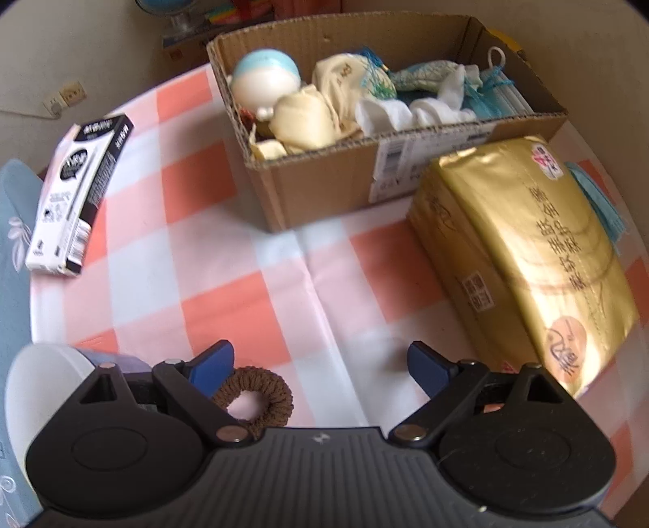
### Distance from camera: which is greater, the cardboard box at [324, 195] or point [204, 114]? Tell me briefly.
It would be point [204, 114].

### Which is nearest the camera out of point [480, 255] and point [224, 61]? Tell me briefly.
Point [480, 255] is closer to the camera.

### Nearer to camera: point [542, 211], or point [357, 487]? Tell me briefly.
Point [357, 487] is the nearer one.

